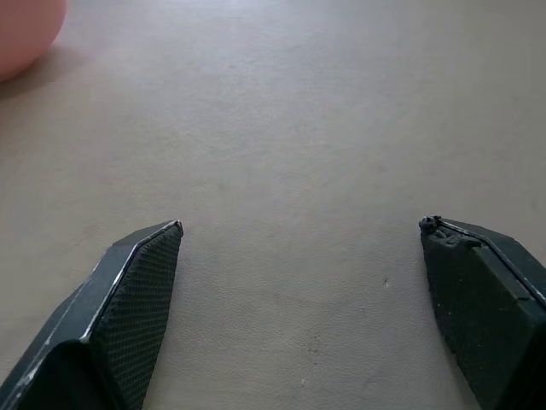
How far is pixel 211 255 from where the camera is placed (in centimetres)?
10.6

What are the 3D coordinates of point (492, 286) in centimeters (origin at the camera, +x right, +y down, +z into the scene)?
(4.5, 1.6, 6.6)

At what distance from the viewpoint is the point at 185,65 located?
0.170 metres

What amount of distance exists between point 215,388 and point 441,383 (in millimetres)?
56

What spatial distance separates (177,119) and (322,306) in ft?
0.322

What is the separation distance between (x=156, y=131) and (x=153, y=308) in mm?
83

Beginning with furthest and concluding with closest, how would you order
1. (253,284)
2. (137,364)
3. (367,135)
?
1. (367,135)
2. (253,284)
3. (137,364)

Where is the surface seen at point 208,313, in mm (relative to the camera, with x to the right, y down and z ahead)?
(-17, 30, 95)

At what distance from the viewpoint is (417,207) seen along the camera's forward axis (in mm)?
112

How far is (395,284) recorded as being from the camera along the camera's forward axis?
0.098 meters

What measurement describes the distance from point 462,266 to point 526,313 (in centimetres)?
1.9

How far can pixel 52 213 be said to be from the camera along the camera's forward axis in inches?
4.62

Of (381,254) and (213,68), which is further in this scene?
(213,68)

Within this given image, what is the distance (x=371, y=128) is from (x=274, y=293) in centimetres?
7.8

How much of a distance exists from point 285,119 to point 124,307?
0.099 metres

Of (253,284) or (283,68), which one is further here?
(283,68)

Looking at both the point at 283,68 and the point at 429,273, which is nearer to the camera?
the point at 429,273

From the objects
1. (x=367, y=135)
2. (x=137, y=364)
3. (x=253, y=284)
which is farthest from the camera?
(x=367, y=135)

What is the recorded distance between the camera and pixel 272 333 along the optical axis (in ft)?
0.299

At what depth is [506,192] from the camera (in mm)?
114

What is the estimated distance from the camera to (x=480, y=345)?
0.071 metres

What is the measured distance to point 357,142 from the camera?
0.429 ft

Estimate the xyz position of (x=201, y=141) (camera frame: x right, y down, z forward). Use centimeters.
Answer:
(-2.6, -2.6, 13.5)
